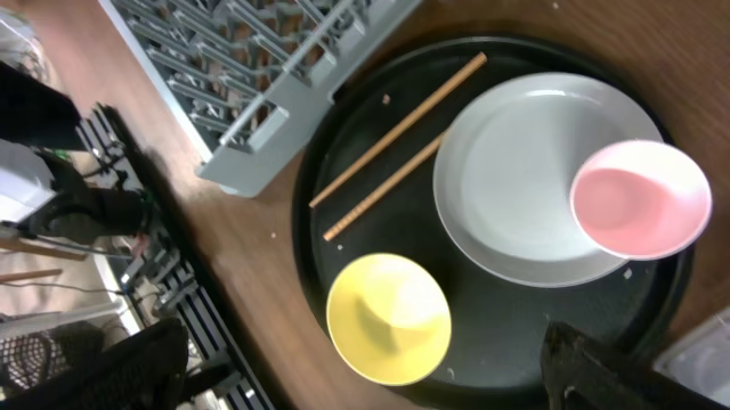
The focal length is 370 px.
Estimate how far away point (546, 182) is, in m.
0.340
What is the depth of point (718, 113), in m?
0.298
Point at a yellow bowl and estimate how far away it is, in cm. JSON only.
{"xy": [389, 318], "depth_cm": 38.6}
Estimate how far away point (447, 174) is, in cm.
36.8
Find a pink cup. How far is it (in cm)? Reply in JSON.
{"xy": [640, 189], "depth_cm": 26.5}
